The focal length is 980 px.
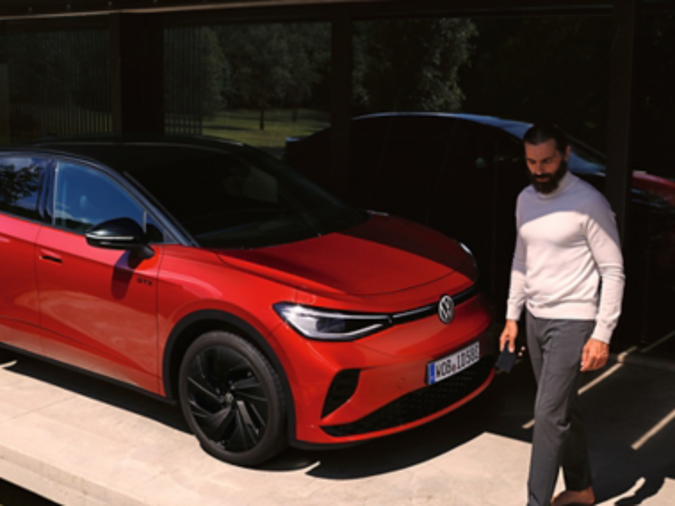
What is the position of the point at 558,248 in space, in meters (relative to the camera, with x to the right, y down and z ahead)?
(0.93, -0.02, 4.22)

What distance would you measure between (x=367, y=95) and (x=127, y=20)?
295 centimetres

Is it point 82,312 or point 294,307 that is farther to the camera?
point 82,312

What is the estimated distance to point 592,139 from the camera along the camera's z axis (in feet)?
24.3

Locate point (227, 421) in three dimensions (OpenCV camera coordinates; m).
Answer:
(-0.59, 0.89, 5.14)

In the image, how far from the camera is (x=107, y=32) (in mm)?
10430

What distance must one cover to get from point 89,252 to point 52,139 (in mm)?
1464

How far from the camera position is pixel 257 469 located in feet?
16.8

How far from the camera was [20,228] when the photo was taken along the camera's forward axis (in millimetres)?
6110

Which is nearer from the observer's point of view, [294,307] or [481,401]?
[294,307]

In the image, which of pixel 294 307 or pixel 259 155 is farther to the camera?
pixel 259 155

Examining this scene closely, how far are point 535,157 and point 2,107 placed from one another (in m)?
9.55

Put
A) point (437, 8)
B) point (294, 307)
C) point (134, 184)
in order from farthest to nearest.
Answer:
point (437, 8) > point (134, 184) > point (294, 307)

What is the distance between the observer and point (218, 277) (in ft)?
16.7

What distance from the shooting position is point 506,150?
7.82 meters

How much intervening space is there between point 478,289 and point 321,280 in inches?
42.9

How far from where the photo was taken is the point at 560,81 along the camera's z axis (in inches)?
292

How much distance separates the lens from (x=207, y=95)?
9807 millimetres

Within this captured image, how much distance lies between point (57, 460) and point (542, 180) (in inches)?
114

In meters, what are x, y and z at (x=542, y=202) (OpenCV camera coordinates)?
(0.87, -0.22, 4.28)

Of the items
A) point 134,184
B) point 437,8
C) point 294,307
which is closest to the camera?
point 294,307

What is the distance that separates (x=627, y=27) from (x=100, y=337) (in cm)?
410

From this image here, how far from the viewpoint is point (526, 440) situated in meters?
5.68
